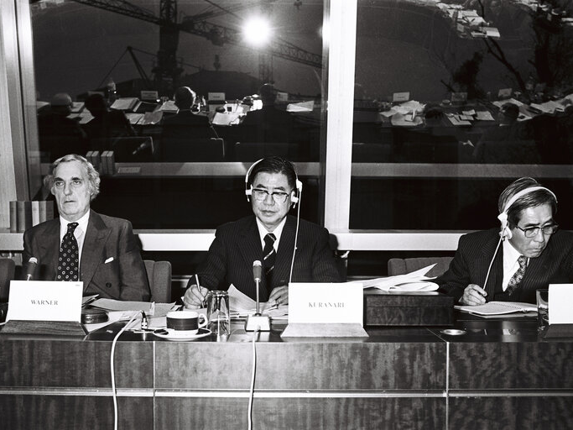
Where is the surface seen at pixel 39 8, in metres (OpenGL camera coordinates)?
(-1.56, 1.30, -4.22)

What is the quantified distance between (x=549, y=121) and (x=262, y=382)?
375 centimetres

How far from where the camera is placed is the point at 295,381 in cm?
187

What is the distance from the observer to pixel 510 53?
4639mm

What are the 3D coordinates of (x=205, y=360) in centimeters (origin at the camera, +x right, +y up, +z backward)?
(-22, -40, -186)

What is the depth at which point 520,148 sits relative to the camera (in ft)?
15.9

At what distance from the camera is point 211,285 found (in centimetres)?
284

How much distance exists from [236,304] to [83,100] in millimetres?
3031

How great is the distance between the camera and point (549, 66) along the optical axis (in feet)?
15.2

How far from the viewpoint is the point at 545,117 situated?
4830 mm

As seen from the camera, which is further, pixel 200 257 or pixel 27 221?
pixel 200 257

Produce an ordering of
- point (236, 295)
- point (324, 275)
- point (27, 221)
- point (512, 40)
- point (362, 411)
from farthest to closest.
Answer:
point (512, 40)
point (27, 221)
point (324, 275)
point (236, 295)
point (362, 411)

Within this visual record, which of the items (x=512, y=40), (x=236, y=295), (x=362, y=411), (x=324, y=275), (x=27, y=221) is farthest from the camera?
(x=512, y=40)

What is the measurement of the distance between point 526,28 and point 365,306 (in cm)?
328

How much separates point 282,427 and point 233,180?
2989 mm

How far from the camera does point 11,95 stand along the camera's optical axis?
159 inches

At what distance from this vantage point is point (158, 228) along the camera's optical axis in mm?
4788

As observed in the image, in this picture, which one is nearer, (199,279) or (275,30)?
(199,279)

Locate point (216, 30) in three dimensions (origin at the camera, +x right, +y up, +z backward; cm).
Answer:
(-49, 129, -468)

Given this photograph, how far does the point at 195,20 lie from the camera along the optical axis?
4.68 m

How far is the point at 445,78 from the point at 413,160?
1.97 feet

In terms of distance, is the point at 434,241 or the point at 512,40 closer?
the point at 434,241

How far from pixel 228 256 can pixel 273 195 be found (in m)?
0.34
